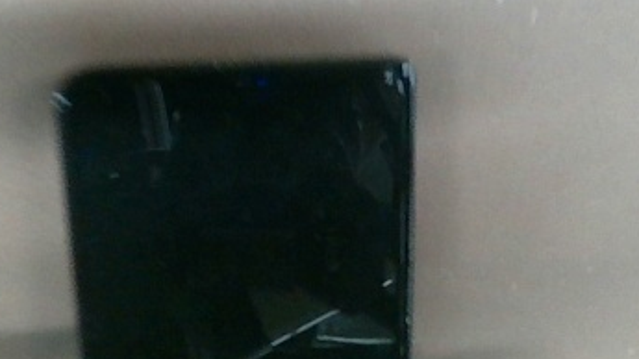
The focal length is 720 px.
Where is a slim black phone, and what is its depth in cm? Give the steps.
Location: (241, 193)
Edges: (80, 319), (408, 319)
Apparent size = 408 − 80 = 328 px
Actual size ≈ 6.9 cm
Distance = focal length × actual size ÷ apparent size = 720 × 6.9 ÷ 328 = 15.1 cm
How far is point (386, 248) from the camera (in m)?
0.148
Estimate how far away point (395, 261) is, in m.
0.149
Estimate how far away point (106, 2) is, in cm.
14.8
